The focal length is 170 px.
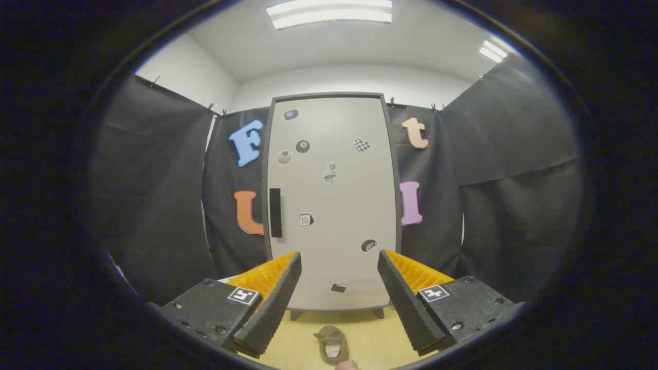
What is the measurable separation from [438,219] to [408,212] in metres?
0.232

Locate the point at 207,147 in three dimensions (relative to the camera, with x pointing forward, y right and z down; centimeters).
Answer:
(112.6, -109.6, -44.1)

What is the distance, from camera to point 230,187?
43.81 inches

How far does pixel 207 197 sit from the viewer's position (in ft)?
3.549

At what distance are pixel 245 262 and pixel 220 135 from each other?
1.220m

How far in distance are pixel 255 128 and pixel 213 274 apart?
1.449 m

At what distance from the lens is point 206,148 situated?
112.2cm

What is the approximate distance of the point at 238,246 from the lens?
1040 millimetres

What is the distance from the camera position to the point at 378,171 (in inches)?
18.17

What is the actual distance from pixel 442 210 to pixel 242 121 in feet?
5.749

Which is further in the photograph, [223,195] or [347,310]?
[223,195]

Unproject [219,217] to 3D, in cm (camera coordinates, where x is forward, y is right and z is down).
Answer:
(106.7, -87.0, 22.7)

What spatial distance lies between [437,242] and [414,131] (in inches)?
36.47

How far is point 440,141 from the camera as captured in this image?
1.017 m

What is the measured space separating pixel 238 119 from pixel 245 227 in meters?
1.040

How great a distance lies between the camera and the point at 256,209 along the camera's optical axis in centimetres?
104.6

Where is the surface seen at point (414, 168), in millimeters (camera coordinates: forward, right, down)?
(1051, 555, -180)

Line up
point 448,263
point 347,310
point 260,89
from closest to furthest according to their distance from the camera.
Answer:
point 347,310
point 448,263
point 260,89

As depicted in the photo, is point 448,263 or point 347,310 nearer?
point 347,310

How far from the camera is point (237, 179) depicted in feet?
3.632

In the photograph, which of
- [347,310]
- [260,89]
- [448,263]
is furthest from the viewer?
[260,89]

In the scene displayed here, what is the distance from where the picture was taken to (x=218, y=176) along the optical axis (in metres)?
1.118

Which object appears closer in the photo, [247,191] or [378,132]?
[378,132]
